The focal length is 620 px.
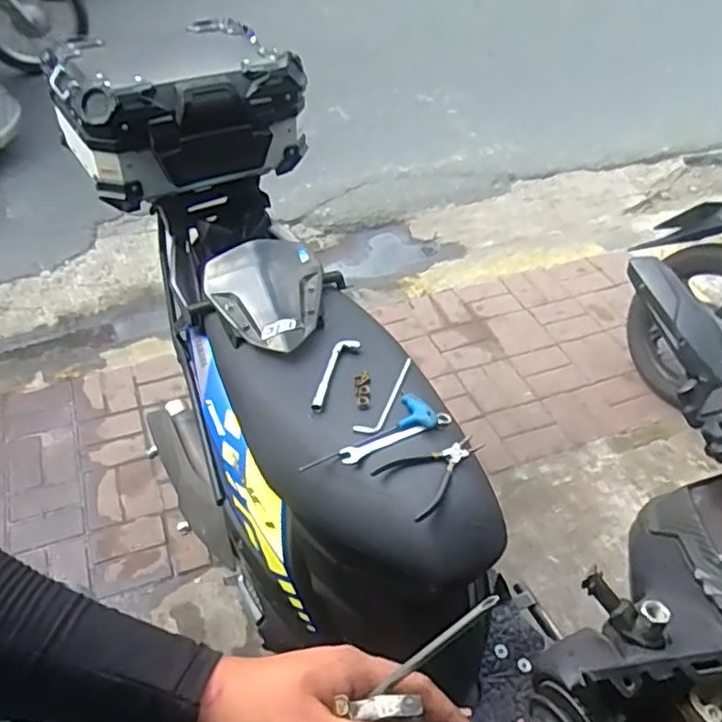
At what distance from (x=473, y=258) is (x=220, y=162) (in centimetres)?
167.3

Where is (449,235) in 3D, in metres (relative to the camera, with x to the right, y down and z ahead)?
(0.384, -0.548, 2.750)

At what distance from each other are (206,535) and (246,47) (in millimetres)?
1039

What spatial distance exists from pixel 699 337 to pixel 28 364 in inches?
84.33

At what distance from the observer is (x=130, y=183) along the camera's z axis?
3.585ft

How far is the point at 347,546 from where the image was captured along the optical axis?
0.902 m

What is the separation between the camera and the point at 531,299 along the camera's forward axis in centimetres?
246.4

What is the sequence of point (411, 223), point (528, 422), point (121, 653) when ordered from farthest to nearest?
point (411, 223) → point (528, 422) → point (121, 653)

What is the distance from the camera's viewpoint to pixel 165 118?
105.9 cm

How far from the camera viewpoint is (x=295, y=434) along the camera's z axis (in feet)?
3.025

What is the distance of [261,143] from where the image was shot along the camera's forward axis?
3.823 feet

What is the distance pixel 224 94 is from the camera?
1.095 meters

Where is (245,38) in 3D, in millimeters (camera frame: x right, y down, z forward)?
(-250, -693, 1344)

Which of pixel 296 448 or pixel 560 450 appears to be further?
pixel 560 450

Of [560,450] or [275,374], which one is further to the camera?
[560,450]

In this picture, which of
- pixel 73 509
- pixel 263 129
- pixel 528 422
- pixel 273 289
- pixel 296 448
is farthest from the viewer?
pixel 528 422

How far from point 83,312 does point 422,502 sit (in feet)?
6.319

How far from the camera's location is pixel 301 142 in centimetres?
126.2

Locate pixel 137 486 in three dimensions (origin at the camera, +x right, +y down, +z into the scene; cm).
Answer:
(-66.4, 37.4, 182.3)

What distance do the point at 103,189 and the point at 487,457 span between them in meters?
1.282

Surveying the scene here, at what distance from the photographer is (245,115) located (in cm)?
110.8

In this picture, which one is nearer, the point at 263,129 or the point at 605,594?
the point at 605,594

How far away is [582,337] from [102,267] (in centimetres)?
189.8
